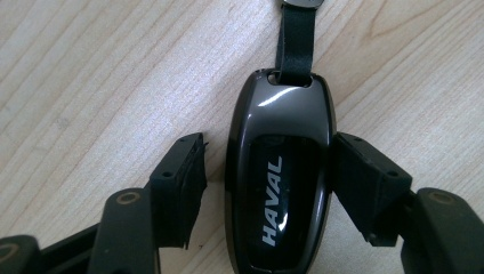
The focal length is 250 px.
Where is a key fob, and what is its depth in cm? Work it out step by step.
Position in the image: (283, 130)
Endpoints: (226, 168), (325, 177)
Size in the image = sqrt((325 - 226)**2 + (177 - 168)**2) = 99 px
Physical size ~ 3.4 cm
Distance from the camera = focal length * physical size / size in the image = 250 * 3.4 / 99 = 8.6 cm
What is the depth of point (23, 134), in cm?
10.6
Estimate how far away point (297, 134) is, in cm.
8.1
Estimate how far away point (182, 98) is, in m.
0.104
